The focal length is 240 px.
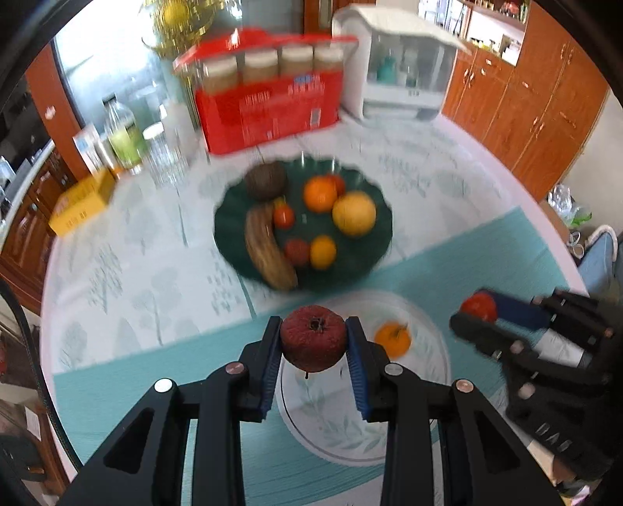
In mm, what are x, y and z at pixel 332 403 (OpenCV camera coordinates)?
(24, 146, 221)

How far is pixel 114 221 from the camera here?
1.114 ft

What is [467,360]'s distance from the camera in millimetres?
238

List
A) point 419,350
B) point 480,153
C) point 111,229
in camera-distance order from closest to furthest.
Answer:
point 419,350 < point 111,229 < point 480,153

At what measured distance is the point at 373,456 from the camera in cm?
18.8

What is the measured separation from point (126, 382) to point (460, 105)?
8.108 feet

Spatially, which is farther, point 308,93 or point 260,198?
point 308,93

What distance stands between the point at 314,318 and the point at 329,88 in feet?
1.454

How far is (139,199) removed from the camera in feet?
1.194

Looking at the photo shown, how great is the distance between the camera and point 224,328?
25.8 centimetres

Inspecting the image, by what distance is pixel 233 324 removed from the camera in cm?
26.1

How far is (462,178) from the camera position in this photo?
1.336 ft

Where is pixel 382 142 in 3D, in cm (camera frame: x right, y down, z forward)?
(15.6, -26.0, 44.9)

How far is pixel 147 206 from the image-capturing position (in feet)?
1.160

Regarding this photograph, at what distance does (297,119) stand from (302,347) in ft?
1.463

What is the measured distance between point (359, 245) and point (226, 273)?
0.175m

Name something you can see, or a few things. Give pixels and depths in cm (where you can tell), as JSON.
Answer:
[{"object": "yellow citrus", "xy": [353, 214], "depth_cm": 28.4}, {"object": "white appliance", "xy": [401, 66]}, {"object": "patterned tablecloth", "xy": [129, 280], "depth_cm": 28.1}, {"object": "small orange fruit", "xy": [322, 252], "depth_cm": 27.6}, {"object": "dark green scalloped plate", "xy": [374, 249], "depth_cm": 29.5}, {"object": "avocado", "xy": [266, 180], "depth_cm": 29.7}]

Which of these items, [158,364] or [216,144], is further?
[216,144]
